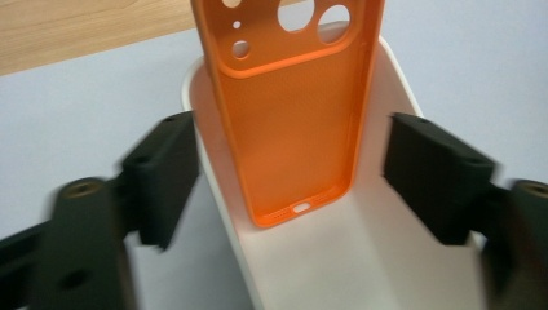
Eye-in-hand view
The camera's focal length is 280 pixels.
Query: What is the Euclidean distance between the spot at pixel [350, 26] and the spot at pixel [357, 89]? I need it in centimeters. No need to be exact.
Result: roughly 3 cm
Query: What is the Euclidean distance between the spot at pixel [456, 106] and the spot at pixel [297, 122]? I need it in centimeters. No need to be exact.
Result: roughly 18 cm
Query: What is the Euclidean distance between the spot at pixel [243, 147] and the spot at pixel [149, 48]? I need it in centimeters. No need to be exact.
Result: roughly 13 cm
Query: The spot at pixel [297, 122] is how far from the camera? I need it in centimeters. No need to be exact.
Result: Approximately 15 cm.
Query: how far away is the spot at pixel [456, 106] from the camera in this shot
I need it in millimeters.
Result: 240 mm.
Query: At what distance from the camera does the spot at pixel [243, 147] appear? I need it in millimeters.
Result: It's 144 mm away.
